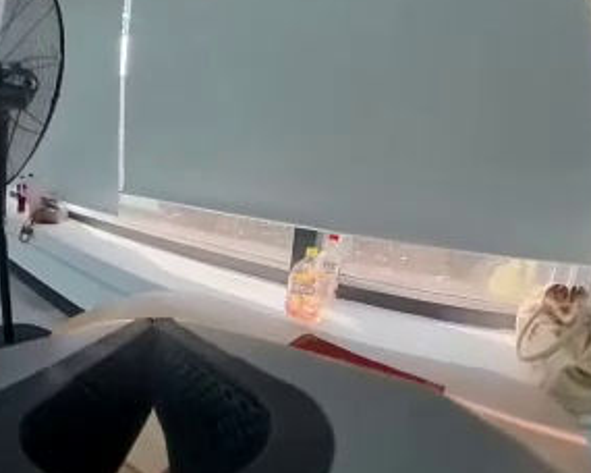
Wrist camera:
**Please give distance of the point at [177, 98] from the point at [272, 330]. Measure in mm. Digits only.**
884

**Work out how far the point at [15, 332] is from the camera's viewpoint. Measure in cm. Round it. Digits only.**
95

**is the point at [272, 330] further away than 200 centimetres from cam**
no

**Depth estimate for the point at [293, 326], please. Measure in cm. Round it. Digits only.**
84

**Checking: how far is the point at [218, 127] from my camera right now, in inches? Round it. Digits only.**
41

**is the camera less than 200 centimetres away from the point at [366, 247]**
yes

